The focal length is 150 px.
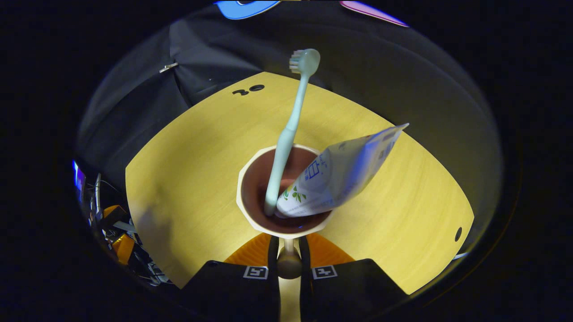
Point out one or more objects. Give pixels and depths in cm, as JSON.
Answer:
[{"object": "cup", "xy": [250, 179], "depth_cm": 10.9}]

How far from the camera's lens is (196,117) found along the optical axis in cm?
39.4

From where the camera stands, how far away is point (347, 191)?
6.2 centimetres

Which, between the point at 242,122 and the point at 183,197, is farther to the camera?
the point at 242,122

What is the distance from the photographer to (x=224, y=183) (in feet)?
0.86

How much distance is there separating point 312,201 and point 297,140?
23.1 centimetres

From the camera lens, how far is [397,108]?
255mm

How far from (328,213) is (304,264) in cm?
4.3

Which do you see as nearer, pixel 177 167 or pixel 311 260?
pixel 311 260

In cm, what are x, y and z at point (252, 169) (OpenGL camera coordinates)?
(-2.6, -0.4, -10.7)

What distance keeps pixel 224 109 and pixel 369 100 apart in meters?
0.43

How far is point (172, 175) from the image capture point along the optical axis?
28.1 centimetres

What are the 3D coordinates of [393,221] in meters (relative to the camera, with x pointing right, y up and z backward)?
(0.194, -0.118, -0.191)

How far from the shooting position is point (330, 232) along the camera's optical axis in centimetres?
19.9

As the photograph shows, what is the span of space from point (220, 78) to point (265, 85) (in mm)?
367

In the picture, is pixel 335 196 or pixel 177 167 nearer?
pixel 335 196

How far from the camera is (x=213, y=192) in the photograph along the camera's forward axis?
0.825 ft

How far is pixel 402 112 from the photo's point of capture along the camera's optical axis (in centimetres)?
25.0
